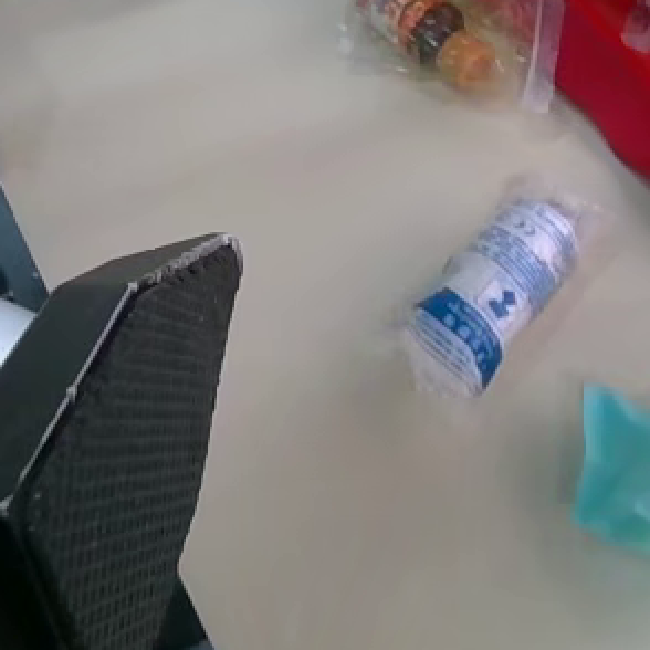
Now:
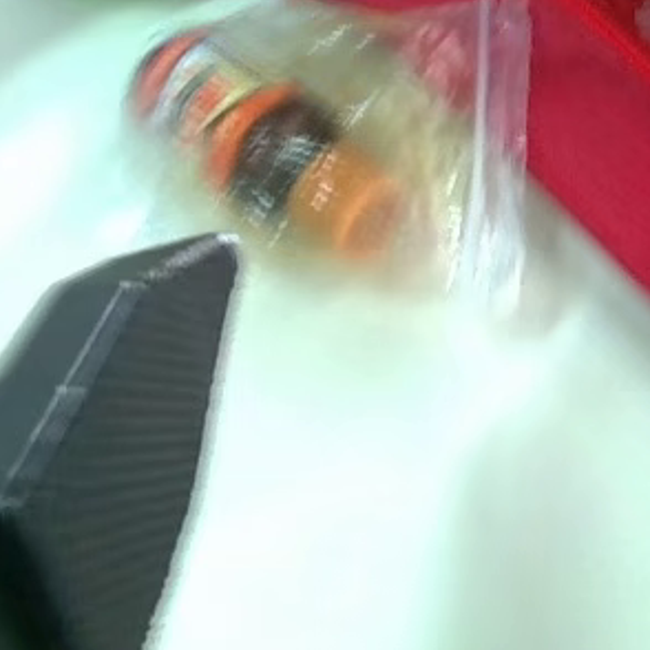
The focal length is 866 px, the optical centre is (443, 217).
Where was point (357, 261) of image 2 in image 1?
[467, 87]
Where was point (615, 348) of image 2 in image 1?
[589, 149]
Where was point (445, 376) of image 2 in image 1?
[504, 144]
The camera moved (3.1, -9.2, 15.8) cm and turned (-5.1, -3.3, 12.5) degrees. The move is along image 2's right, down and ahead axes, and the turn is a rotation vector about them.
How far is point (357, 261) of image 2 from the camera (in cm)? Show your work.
In image 1: (467, 87)
Lens distortion: small
With the camera's turn undone = (467, 87) rotated by (5.1, 3.3, -12.5) degrees = (480, -1)
Parallax in y = -1 − 261 = -262 px
Pixels from centre = -1 − 217 = -218 px
Depth = (focal length × move down − pixels from centre × move ahead) ÷ parallax = (866 × (-9.2) − (-218) × 15.8) ÷ (-262) = (-7967.2 − (-3444.4)) ÷ (-262) = -4522.8 ÷ (-262) = 17.3 cm
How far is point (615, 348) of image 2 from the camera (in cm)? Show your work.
In image 1: (589, 149)
Lens distortion: small
With the camera's turn undone = (589, 149) rotated by (5.1, 3.3, -12.5) degrees = (615, 34)
Parallax in y = 34 − 348 = -314 px
Pixels from centre = 34 − 217 = -183 px
Depth = (focal length × move down − pixels from centre × move ahead) ÷ parallax = (866 × (-9.2) − (-183) × 15.8) ÷ (-314) = (-7967.2 − (-2891.4)) ÷ (-314) = -5075.8 ÷ (-314) = 16.2 cm
